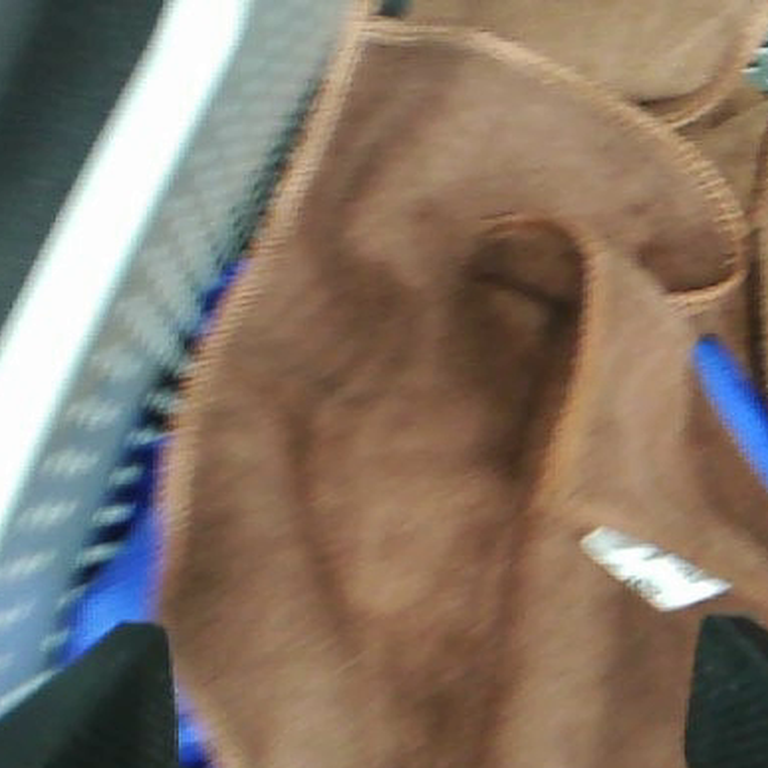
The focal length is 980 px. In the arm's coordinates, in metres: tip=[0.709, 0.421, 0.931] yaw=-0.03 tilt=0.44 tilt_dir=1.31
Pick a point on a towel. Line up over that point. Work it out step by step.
Towel: pixel (433, 397)
Spot straight below the gripper: (368, 596)
Error right in the image ~ 0.015 m
Error up in the image ~ 0.046 m
Image right, in the arm's axes = (cos(yaw), sin(yaw)) = (cos(-0.03), sin(-0.03)) = (1.000, -0.030)
Image up, in the arm's axes = (-sin(yaw), cos(yaw)) = (0.030, 1.000)
Move = error right * image right + error up * image up = 0.015 * (1.000, -0.030) + 0.046 * (0.030, 1.000) = (0.016, 0.046) m
New position = tip + move = (0.709, 0.421) + (0.016, 0.046) = (0.725, 0.467) m
Length of the move = sqrt(0.016**2 + 0.046**2) = 0.049 m
Lined up to begin with (within 0.02 m)? 0.049 >= 0.02, so no
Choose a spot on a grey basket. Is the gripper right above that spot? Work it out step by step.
Grey basket: pixel (78, 439)
Spot straight below the gripper: (368, 596)
Error right in the image ~ -0.057 m
Error up in the image ~ 0.032 m
Image right, in the arm's axes = (cos(yaw), sin(yaw)) = (cos(-0.03), sin(-0.03)) = (1.000, -0.030)
Image up, in the arm's axes = (-sin(yaw), cos(yaw)) = (0.030, 1.000)
Move = error right * image right + error up * image up = -0.057 * (1.000, -0.030) + 0.032 * (0.030, 1.000) = (-0.056, 0.034) m
New position = tip + move = (0.709, 0.421) + (-0.056, 0.034) = (0.653, 0.455) m
Length of the move = sqrt((-0.056)**2 + 0.034**2) = 0.066 m
Lined up (within 0.02 m)? 0.066 >= 0.02, so no
